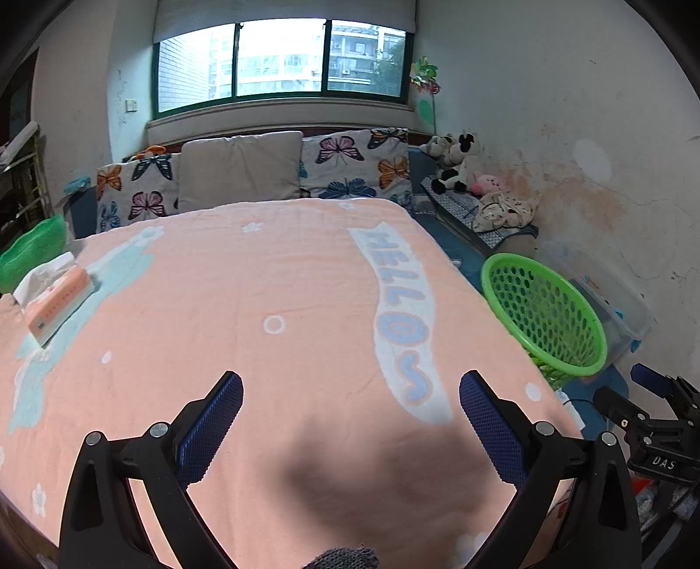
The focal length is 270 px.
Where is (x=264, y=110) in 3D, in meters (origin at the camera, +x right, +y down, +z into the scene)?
(-0.596, -1.318, 1.494)

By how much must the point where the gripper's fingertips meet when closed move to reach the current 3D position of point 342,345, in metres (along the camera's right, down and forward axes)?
(-0.006, 0.015, 0.149)

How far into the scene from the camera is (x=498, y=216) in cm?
92.7

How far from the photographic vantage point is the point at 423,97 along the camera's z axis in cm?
132.0

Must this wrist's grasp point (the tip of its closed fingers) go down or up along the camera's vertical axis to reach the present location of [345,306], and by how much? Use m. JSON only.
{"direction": "up", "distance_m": 0.025}

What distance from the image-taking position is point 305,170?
43.80 inches

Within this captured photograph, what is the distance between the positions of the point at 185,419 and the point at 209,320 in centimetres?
25.0

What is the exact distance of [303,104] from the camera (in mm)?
1544

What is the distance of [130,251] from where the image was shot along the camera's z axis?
16.09 inches

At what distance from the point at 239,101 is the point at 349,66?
0.870 metres

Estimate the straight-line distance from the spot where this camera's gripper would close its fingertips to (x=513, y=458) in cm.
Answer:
8.8

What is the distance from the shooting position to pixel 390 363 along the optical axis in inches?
10.38

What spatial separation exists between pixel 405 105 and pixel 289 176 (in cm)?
140.9

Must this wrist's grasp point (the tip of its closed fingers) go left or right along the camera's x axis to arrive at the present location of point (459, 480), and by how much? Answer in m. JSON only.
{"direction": "right", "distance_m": 0.090}

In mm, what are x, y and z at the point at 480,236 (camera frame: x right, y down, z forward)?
(556, -261, 1028)

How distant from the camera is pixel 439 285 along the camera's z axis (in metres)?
0.372

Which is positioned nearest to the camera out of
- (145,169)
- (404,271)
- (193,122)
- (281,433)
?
(281,433)

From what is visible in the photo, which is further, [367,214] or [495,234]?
[495,234]

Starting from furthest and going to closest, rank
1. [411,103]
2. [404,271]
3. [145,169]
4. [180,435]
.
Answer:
[411,103] > [145,169] > [404,271] > [180,435]

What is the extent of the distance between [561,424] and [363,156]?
1237 mm

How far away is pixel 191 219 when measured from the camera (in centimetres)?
51.5

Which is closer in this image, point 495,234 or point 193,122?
point 495,234

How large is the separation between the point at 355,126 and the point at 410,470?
2.084 metres

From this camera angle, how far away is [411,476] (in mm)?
174

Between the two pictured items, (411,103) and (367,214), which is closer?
(367,214)

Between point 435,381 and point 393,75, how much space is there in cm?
232.9

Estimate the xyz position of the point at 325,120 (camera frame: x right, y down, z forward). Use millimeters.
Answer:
(-171, -1286, 1648)
